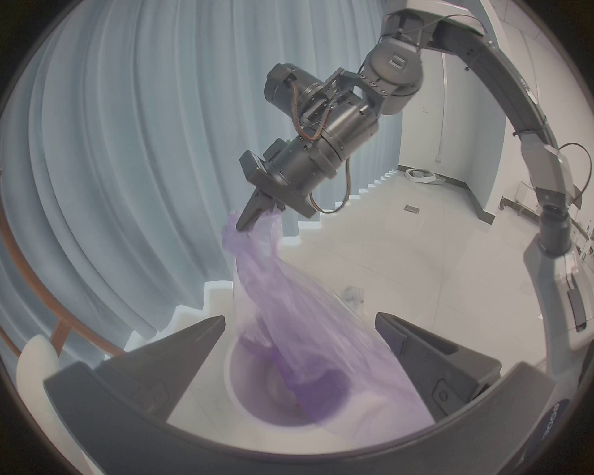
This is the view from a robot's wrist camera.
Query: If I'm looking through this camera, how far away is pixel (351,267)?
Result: About 69 cm.
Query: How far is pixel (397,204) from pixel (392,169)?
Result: They're about 108 cm apart.
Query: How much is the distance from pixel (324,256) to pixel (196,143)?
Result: 69 cm or so.
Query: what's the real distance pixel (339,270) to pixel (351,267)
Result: The distance is about 6 cm.
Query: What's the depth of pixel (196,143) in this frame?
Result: Close to 39 cm.
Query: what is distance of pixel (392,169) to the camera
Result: Looks like 187 cm.
